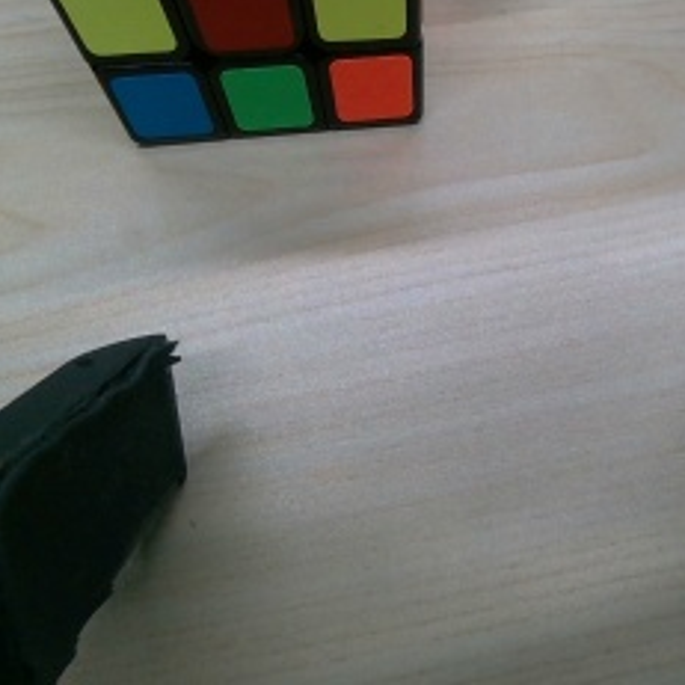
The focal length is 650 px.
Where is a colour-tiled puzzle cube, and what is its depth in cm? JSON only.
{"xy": [232, 54], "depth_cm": 10.6}
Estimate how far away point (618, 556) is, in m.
0.09
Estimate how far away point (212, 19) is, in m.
0.10
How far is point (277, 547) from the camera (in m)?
0.09
